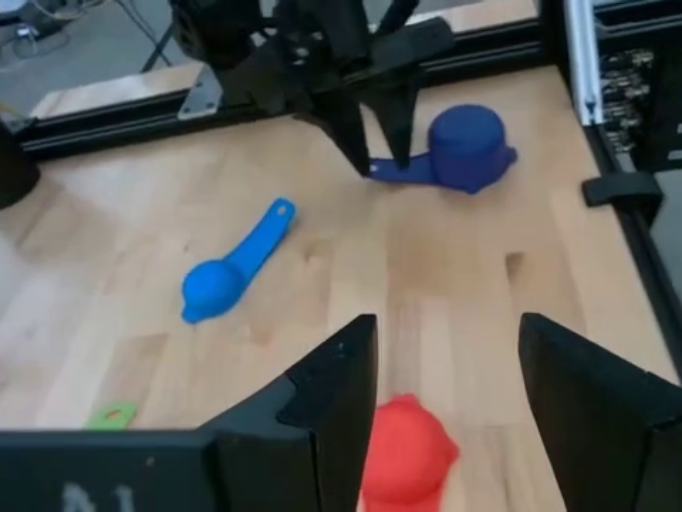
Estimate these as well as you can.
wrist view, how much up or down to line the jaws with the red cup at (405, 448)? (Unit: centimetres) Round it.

13 down

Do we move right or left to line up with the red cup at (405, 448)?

left

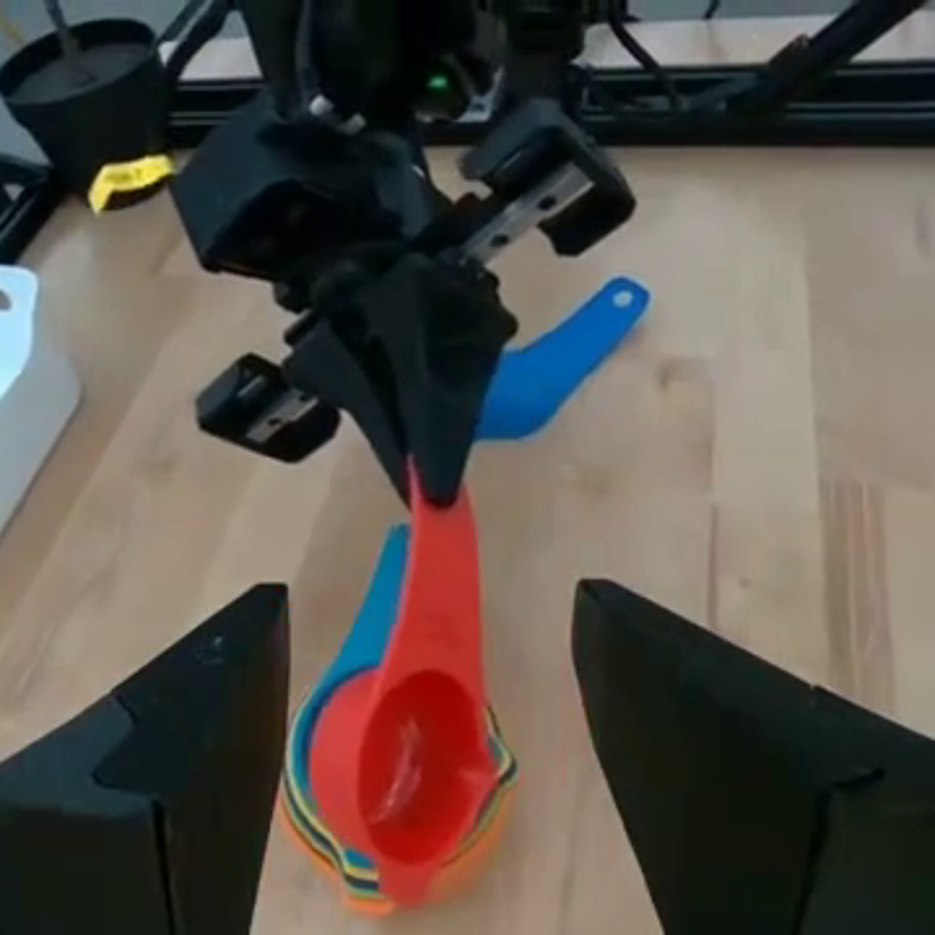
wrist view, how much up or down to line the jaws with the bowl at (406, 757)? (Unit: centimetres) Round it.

13 down

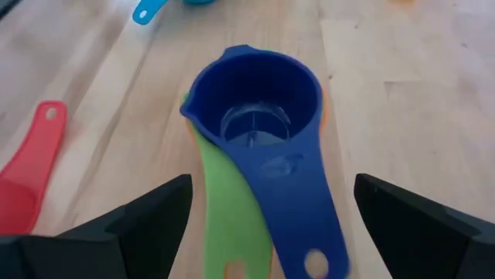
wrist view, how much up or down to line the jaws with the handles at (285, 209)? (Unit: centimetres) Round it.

1 down

